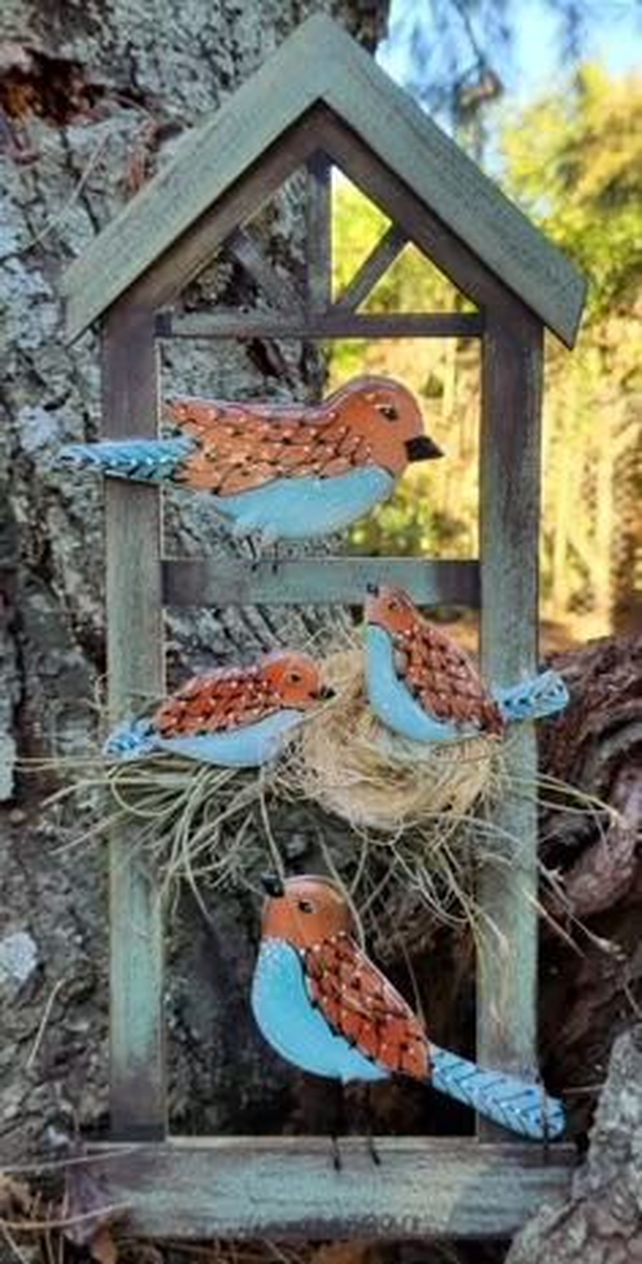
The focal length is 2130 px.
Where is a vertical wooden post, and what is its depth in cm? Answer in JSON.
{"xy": [126, 683], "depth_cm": 90.5}
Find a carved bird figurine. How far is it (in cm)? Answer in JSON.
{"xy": [281, 458], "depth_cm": 88.3}
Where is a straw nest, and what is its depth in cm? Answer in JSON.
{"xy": [316, 811], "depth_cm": 92.6}
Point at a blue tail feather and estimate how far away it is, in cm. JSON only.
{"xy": [131, 458], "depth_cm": 87.9}
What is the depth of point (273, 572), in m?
0.894
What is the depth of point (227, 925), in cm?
102.9
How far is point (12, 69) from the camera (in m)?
1.052
